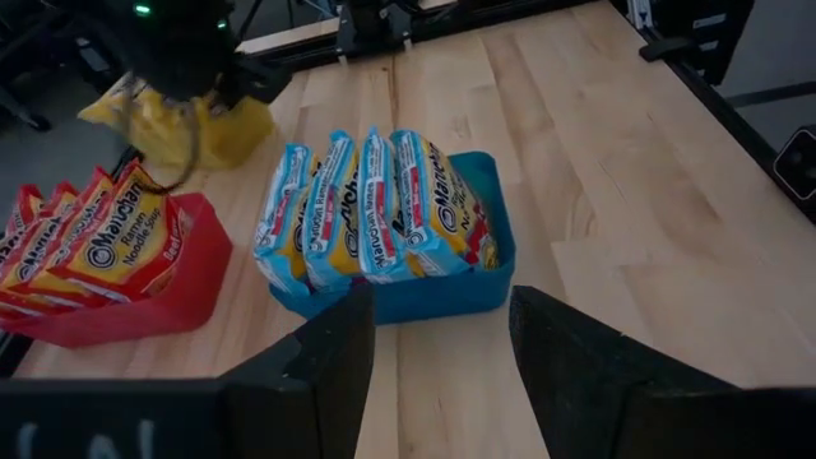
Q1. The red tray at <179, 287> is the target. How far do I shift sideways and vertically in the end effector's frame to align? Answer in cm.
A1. To center the red tray at <179, 287> on the tool axis, the gripper moves 21.5 centimetres to the left and 11.2 centimetres down.

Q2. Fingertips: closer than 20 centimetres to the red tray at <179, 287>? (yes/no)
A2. No.

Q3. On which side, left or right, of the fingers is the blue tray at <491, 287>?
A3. Hmm, right.

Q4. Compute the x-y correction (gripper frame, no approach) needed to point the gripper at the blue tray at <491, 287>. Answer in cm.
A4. Move the gripper 4.8 centimetres to the right and 8.4 centimetres down.

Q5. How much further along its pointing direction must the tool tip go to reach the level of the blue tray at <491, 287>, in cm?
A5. 17.4 centimetres or so.

